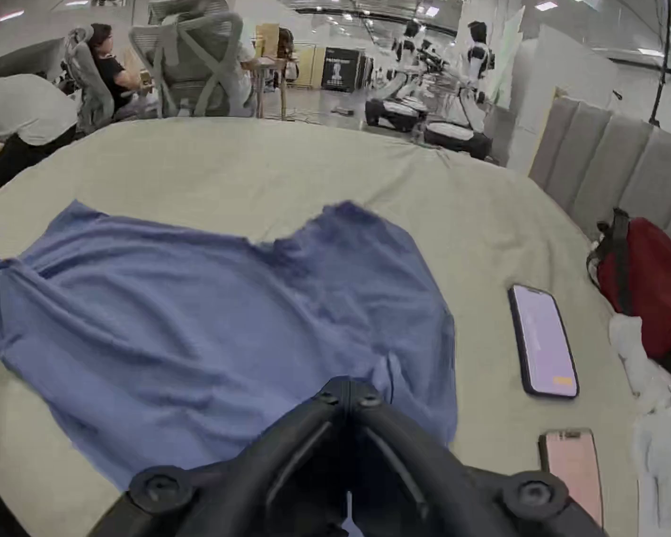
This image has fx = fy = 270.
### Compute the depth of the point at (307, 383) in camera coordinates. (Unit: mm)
Depth: 188 mm.

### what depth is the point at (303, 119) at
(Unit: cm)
I'd say 306.1 cm.

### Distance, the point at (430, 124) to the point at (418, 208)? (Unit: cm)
I'd say 255.6 cm.

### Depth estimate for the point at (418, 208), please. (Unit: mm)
Maybe 452 mm.

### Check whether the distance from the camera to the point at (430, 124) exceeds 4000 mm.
No.

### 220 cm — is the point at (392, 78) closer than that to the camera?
No.

